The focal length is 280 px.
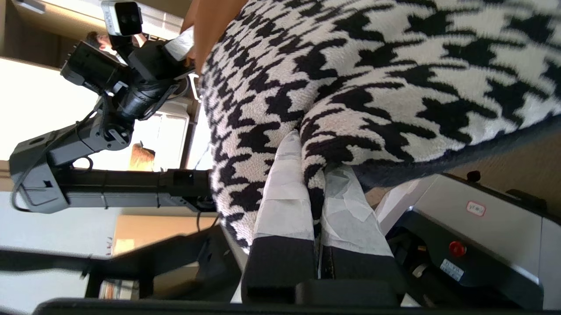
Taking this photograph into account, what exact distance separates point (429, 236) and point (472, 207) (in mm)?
99

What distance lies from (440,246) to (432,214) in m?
0.06

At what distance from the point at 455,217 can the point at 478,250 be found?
0.222 ft

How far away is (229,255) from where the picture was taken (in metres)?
0.31

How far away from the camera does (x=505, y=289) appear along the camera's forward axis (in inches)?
17.59

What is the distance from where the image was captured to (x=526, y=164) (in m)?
0.66

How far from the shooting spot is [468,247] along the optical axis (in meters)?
0.51

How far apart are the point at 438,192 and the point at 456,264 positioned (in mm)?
139

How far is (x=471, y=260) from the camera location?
0.49 metres

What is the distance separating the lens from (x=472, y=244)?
502 millimetres

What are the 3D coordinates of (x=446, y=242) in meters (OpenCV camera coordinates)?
(0.315, 0.159, 0.536)

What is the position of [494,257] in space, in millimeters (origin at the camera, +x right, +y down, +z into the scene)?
(358, 166, 472)

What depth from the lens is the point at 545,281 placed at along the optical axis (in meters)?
0.41

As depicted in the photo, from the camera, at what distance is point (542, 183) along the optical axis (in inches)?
24.75

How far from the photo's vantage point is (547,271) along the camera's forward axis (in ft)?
1.36

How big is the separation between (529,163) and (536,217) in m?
0.30

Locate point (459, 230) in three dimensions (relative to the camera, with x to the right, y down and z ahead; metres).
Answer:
(0.331, 0.133, 0.524)
